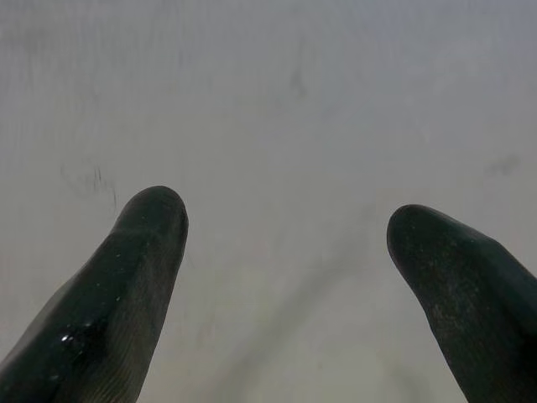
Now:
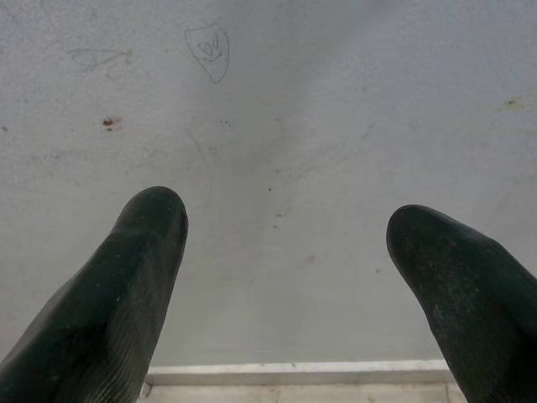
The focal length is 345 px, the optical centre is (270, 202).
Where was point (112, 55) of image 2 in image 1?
out of view
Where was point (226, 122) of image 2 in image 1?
hidden
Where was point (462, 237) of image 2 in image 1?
on the gripper
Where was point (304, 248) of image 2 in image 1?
[237, 363]
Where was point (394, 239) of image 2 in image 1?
on the gripper
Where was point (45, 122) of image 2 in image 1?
out of view
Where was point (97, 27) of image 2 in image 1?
out of view
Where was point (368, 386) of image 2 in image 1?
out of view
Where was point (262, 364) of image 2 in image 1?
out of view
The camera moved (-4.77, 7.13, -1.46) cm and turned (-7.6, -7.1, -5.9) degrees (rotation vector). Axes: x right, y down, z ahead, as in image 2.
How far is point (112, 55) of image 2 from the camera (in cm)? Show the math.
Match in image 1: out of view, so can't triangulate
Estimated depth ≈ 26.9 cm
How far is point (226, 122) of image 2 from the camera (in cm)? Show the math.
Match in image 1: hidden, so can't triangulate
Estimated depth ≈ 31.1 cm
